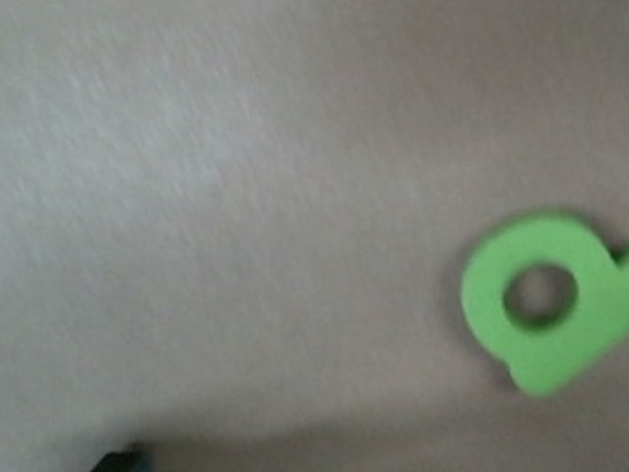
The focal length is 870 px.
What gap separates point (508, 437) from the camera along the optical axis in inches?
5.58

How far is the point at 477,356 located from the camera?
140 mm

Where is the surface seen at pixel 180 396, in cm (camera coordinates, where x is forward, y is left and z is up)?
(15.1, 2.1, -2.6)

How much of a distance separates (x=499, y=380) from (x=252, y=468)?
0.144 ft

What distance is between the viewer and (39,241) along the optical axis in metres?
0.15

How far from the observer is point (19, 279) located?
0.15 m

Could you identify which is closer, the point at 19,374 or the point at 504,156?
the point at 504,156

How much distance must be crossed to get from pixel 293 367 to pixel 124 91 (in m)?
0.05

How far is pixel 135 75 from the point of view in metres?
0.14

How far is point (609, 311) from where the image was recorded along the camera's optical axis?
0.420 ft

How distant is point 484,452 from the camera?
143 millimetres

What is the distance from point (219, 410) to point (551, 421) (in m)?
0.06

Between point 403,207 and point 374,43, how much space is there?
0.03m

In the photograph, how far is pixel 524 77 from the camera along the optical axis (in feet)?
0.43

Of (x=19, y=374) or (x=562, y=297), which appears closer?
(x=562, y=297)

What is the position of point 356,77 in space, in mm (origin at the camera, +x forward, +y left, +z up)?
(136, -7, 25)

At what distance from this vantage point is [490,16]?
13.0 cm

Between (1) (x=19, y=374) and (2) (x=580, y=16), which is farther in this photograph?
(1) (x=19, y=374)

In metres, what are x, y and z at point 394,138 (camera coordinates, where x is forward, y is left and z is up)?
(0.137, -0.013, 0.015)

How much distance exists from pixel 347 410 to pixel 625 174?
0.06m

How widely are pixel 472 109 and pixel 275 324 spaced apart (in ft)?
0.16
